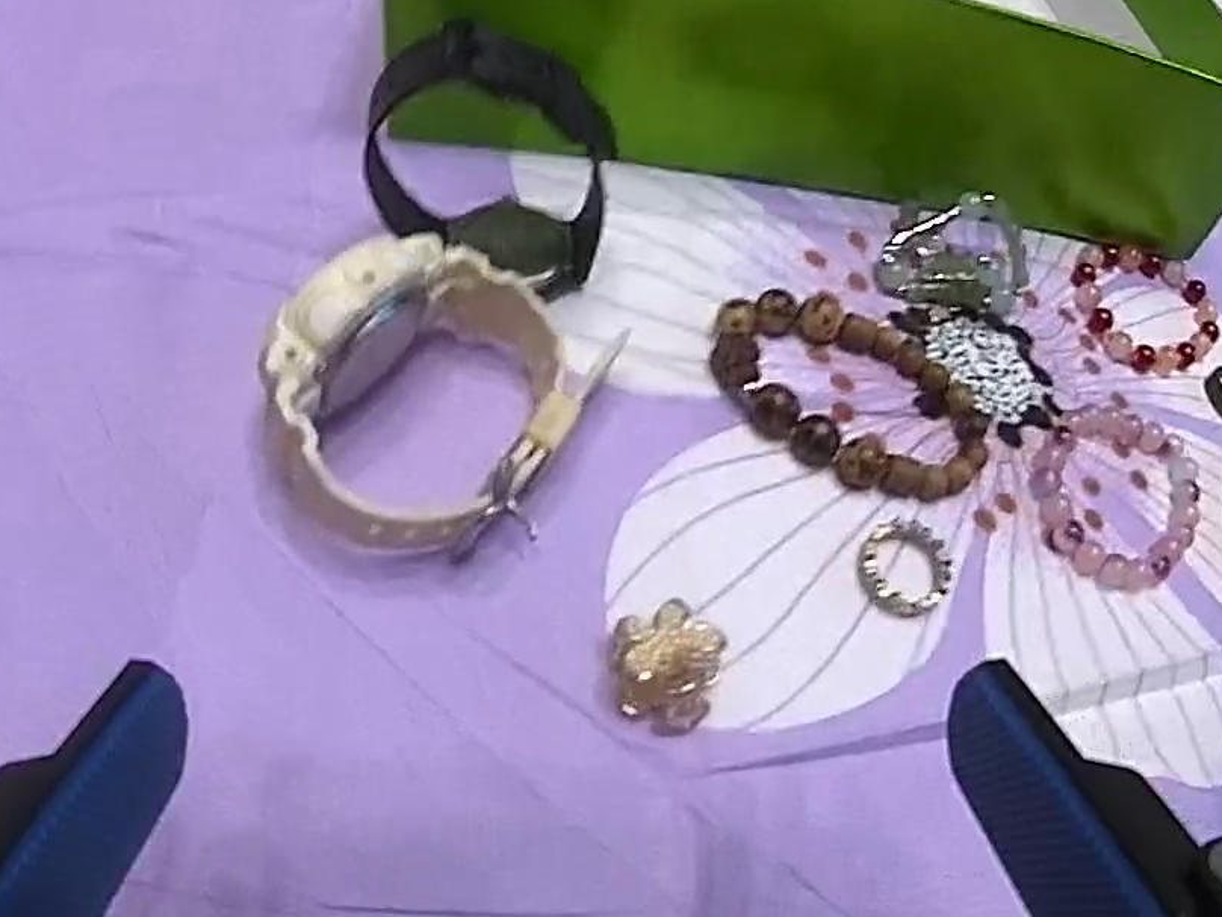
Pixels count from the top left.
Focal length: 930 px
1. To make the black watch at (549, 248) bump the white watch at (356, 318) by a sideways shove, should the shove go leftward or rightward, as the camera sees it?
leftward
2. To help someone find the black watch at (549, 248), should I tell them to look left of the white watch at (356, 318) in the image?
no
